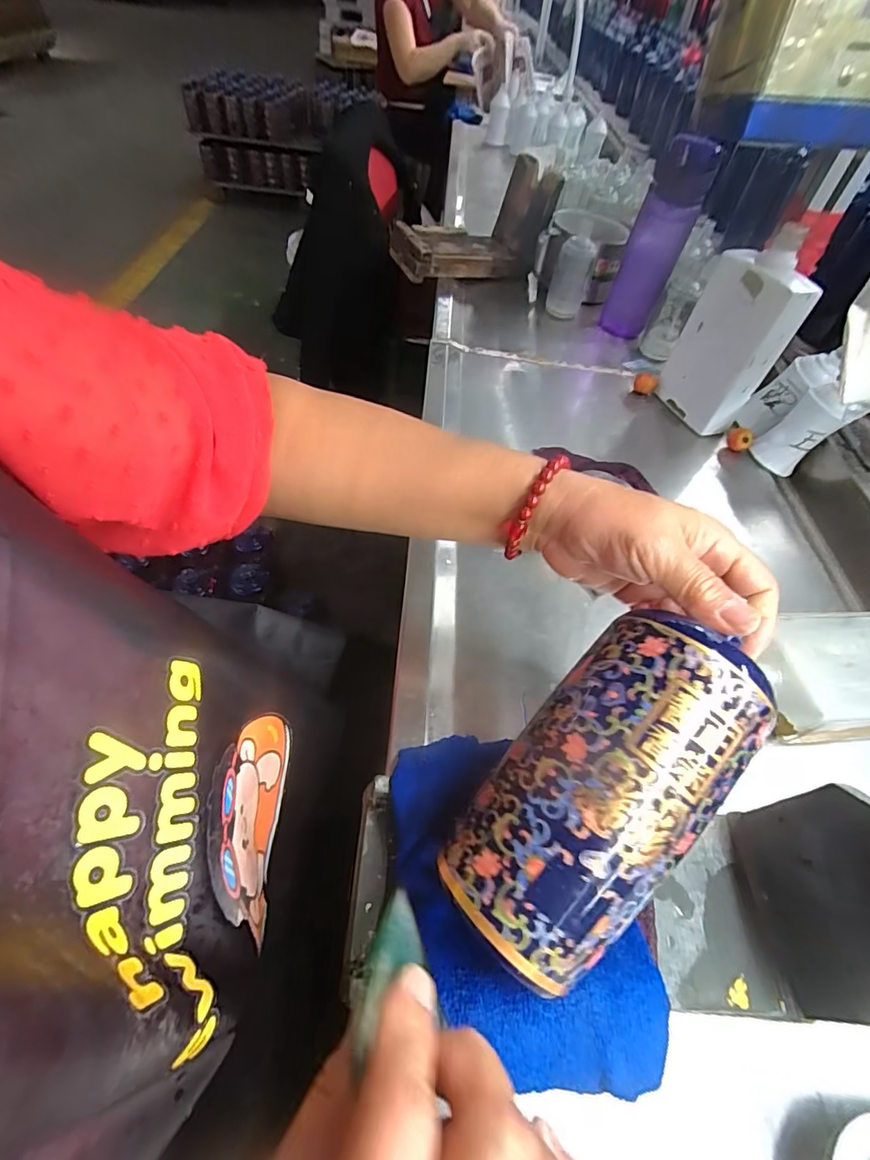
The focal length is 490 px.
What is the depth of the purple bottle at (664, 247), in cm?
69.2
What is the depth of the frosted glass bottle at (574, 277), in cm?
75.6
